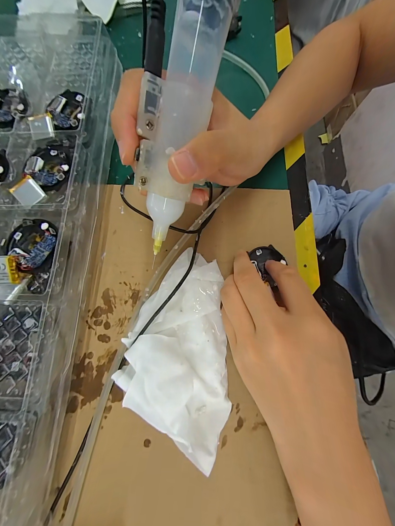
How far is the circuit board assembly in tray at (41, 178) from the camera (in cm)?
16.5
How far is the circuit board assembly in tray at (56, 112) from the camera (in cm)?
18.0
